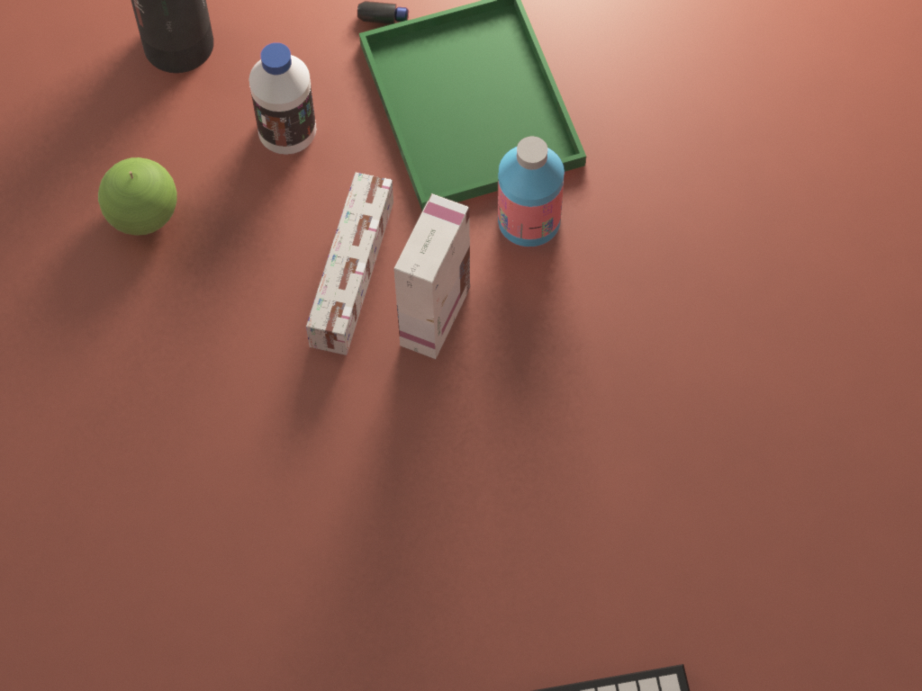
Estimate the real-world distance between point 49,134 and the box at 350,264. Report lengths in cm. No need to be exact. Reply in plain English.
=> Straight line: 37 centimeters.
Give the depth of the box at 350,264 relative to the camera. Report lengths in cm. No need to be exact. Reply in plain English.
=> That's 199 centimeters.
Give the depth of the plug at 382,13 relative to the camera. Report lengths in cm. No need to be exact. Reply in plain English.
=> Estimated at 216 centimeters.
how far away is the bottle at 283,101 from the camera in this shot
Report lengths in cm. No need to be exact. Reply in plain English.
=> Around 202 centimeters.
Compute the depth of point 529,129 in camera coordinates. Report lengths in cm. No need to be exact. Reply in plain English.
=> Approximately 211 centimeters.
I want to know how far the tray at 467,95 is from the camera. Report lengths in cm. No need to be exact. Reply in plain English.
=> Looks like 213 centimeters.
